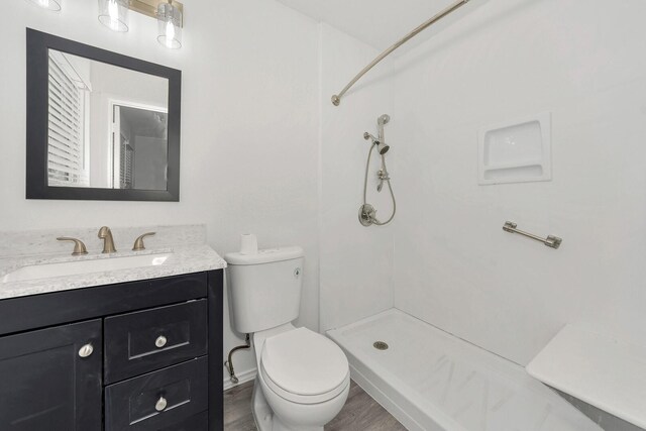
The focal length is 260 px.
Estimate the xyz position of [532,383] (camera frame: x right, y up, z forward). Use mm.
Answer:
(1139, -911, 1391)

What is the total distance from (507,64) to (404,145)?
819 mm

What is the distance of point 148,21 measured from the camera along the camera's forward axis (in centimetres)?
127

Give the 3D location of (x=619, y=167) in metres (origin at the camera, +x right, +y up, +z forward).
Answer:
(1.39, 0.23, 1.20)

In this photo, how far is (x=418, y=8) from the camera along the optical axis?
168cm

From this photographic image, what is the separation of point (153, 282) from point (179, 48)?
1211 millimetres

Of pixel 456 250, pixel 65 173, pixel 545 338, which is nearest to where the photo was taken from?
pixel 65 173

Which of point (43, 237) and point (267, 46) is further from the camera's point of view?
point (267, 46)

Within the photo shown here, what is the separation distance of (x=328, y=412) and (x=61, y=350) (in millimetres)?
893

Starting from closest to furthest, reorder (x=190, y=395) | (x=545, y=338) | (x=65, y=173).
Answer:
1. (x=190, y=395)
2. (x=65, y=173)
3. (x=545, y=338)

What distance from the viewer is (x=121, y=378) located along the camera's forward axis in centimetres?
83

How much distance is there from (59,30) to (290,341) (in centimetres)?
173

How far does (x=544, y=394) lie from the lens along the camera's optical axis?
1.33m

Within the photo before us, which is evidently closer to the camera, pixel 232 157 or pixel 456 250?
pixel 232 157

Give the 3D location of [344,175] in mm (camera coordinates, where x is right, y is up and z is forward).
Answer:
(165, 307, 1946)

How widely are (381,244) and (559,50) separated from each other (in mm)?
1595

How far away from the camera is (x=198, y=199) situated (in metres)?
1.41

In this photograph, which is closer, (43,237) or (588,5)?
(43,237)

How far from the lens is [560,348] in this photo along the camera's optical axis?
3.77 feet

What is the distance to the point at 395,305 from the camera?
2.30 metres

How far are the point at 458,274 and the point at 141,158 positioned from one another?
2.08 meters

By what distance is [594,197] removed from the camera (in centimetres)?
128

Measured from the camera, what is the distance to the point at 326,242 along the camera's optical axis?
1871 mm
